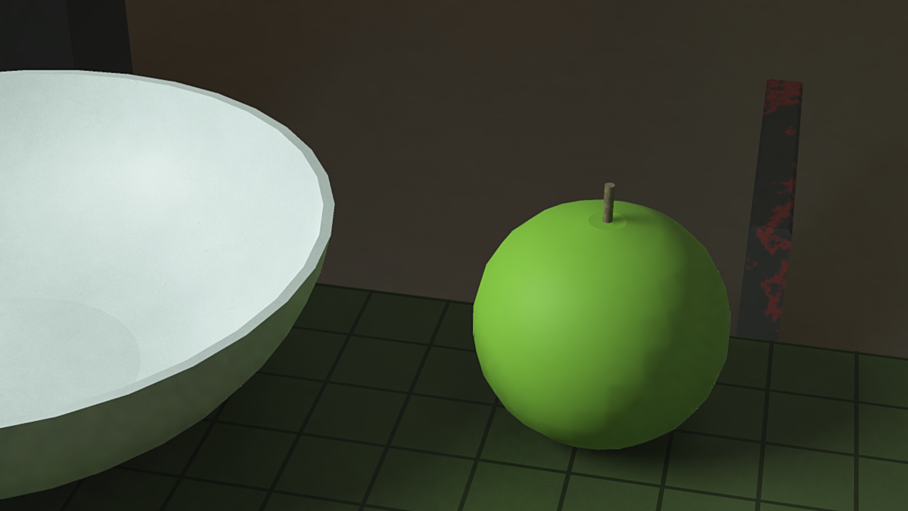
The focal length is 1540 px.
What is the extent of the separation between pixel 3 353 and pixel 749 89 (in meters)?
2.16

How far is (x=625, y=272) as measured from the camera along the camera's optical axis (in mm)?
372

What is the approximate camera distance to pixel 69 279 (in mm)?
465

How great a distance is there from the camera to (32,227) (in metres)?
0.48

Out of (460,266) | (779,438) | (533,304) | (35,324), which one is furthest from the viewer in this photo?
(460,266)

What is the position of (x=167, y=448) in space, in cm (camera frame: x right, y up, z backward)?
(-7.5, -5.1, -40.4)

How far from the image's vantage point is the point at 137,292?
45.9 cm

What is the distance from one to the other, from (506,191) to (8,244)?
1.73 meters

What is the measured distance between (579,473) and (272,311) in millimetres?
93

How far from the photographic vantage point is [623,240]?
378 millimetres

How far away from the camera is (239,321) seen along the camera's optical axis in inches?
16.87

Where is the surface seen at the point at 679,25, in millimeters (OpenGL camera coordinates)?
(399, 405, -2714)

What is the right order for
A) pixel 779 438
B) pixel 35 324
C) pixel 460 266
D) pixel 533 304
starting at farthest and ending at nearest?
pixel 460 266, pixel 35 324, pixel 779 438, pixel 533 304

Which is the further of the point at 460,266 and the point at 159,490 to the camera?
the point at 460,266

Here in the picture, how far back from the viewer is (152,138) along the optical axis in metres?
0.48

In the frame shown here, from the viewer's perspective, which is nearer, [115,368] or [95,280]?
[115,368]

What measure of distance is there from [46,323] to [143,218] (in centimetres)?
4.7

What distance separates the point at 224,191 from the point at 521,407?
0.13 meters

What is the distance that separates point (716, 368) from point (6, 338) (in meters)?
0.20

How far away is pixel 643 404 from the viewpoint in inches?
14.73

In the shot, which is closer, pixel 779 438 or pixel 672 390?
pixel 672 390

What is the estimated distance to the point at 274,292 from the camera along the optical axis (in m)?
0.42

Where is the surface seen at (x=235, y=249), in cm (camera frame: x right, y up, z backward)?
(-6.4, 0.2, -45.1)
